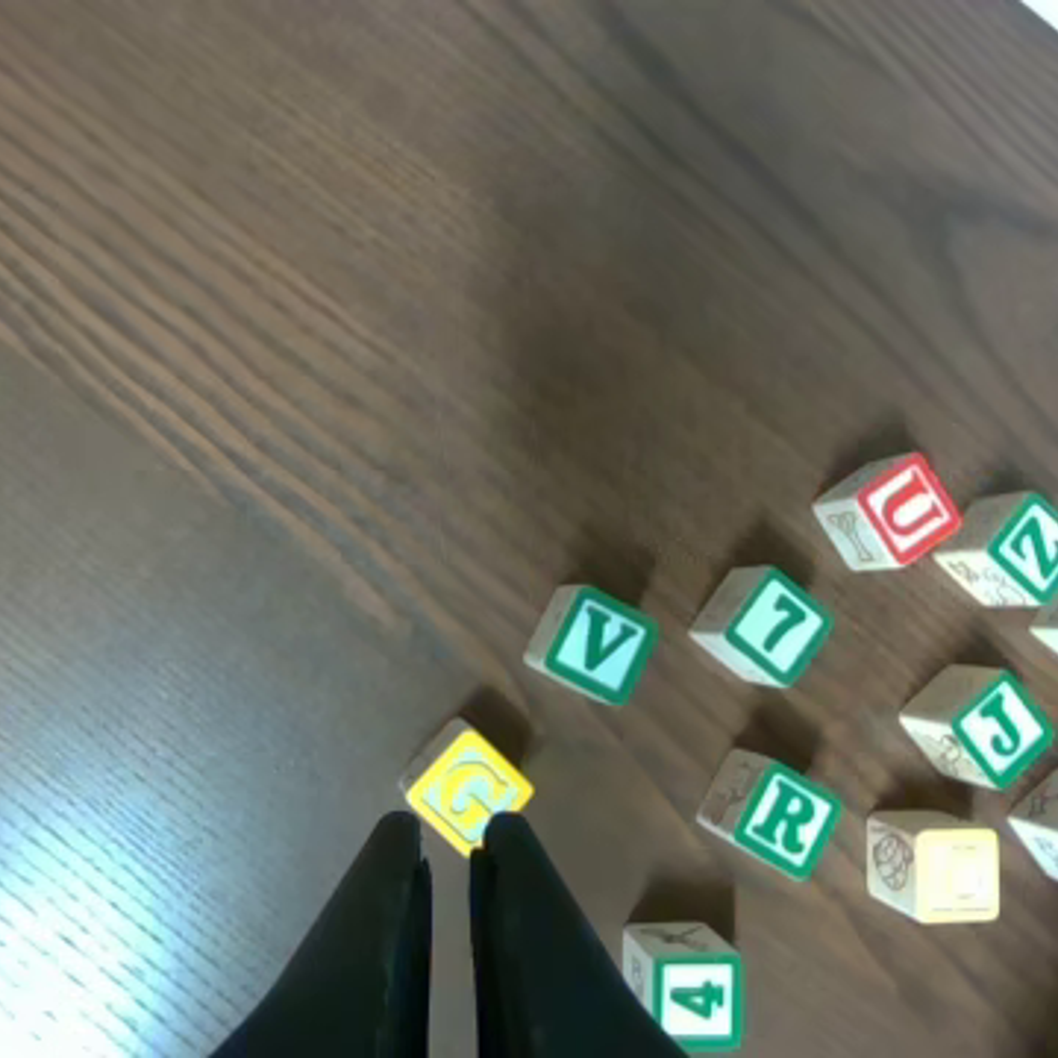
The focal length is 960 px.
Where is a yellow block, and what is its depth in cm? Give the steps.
Pixel: (471, 789)
Endpoints: (434, 827), (503, 758)
Size in pixels = sqrt((503 - 434)**2 + (827 - 758)**2) = 98 px
Actual size ~ 3.0 cm
Depth = focal length * actual size / size in pixels = 960 * 3.0 / 98 = 29.4 cm
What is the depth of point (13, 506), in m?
0.315
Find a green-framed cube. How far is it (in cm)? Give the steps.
Pixel: (765, 621)
Endpoints: (717, 589), (808, 663)
Size in pixels = sqrt((808 - 717)**2 + (663 - 589)**2) = 117 px
Actual size ~ 3.8 cm
Depth = focal length * actual size / size in pixels = 960 * 3.8 / 117 = 31.2 cm
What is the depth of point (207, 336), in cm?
32.7
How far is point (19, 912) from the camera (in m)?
0.306
